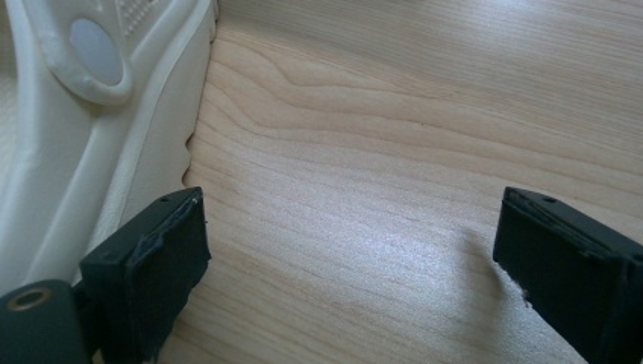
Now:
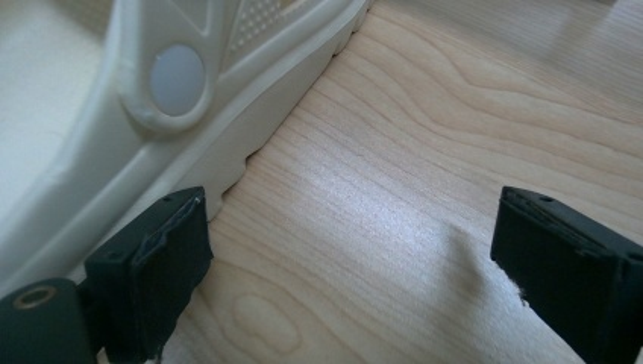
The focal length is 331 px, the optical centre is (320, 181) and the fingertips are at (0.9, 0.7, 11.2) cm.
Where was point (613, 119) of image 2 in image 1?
[421, 96]
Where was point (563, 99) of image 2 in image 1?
[377, 85]
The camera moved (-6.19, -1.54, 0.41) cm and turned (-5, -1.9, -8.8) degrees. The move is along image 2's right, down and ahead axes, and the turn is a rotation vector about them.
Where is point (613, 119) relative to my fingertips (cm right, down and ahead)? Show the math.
Match in image 1: (421, 96)
Lens distortion: small
Corrected for the turn = (421, 96) rotated by (5, 1.9, 8.8) degrees = (450, 81)
Disparity in x = 450 - 613 = -163 px
Pixels from centre = 450 - 320 = 130 px
Depth = (focal length * move right - pixels from centre * move ahead) / disparity = (331 * (-6.19) - 130 * 0.41) / (-163) = (-2048.89 - 53.3) / (-163) = -2102.19 / (-163) = 12.9 cm
Right of the camera = (x - centre x) * depth / focal length = (613 - 320) * 12.9 / 331 = 11.4 cm
Down from the camera = (y - centre y) * depth / focal length = (119 - 181) * 12.9 / 331 = -2.4 cm
From the fingertips = (right, down, depth) - fingertips = (11.4, -2.4, 12.9) - (0.9, 0.7, 11.2) = (10.5, -3.1, 1.7) cm
Between the fingers? no
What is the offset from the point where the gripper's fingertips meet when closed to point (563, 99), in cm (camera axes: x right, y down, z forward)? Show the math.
Match in image 1: (377, 85)
Lens distortion: small
Corrected for the turn = (377, 85) rotated by (5, 1.9, 8.8) degrees = (407, 63)
Disparity in x = 407 - 563 = -156 px
Pixels from centre = 407 - 320 = 87 px
Depth = (focal length * move right - pixels from centre * move ahead) / disparity = (331 * (-6.19) - 87 * 0.41) / (-156) = (-2048.89 - 35.67) / (-156) = -2084.56 / (-156) = 13.4 cm
Right of the camera = (x - centre x) * depth / focal length = (563 - 320) * 13.4 / 331 = 9.8 cm
Down from the camera = (y - centre y) * depth / focal length = (99 - 181) * 13.4 / 331 = -3.3 cm
From the fingertips = (right, down, depth) - fingertips = (9.8, -3.3, 13.4) - (0.9, 0.7, 11.2) = (8.9, -4.0, 2.2) cm
Between the fingers? no
